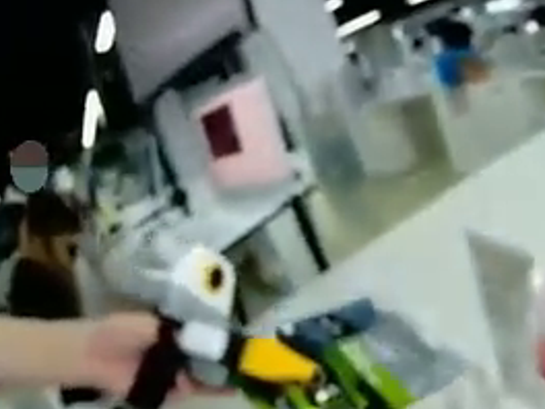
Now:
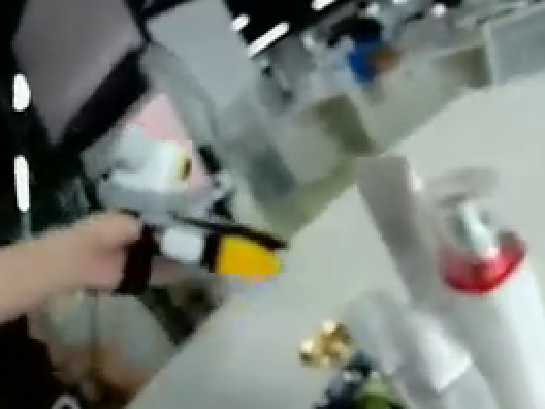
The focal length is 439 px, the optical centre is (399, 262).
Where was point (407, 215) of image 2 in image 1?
[515, 303]
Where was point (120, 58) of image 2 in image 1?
[222, 39]
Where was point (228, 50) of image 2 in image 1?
[318, 31]
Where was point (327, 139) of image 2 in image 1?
[403, 137]
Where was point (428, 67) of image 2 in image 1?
[516, 86]
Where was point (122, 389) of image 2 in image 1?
hidden
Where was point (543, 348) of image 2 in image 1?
out of view
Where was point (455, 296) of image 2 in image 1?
out of view
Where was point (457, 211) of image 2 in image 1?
out of view
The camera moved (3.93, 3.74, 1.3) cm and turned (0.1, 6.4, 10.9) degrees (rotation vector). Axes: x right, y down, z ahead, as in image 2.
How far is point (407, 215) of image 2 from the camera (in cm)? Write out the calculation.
Same point in image 1: (515, 303)
Lens distortion: small
Without the rotation = (515, 303) rotated by (-0.1, -6.4, -10.9) degrees = (470, 285)
Shift in y = 285 − 215 = 70 px
Pixels from centre = 285 − 262 = 23 px
Depth = (focal length × move down − pixels from centre × move ahead) / shift = (439 × 3.74 − 23 × 1.3) / 70 = (1641.86 − 29.9) / 70 = 1611.96 / 70 = 23.0 cm
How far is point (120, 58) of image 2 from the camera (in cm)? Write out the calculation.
Same point in image 1: (222, 39)
Lens distortion: too large to triangulate
Estimated depth ≈ 54.7 cm
